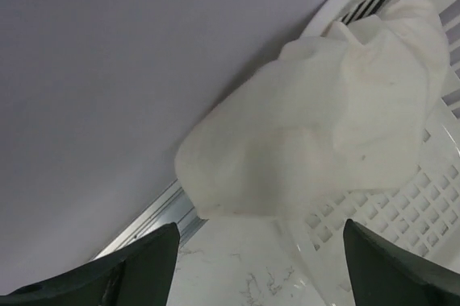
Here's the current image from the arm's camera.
Q: How far would my fingertips travel in a straight line to get to the white basket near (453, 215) (centimetres)? No need to be exact. Just the number.
A: 37
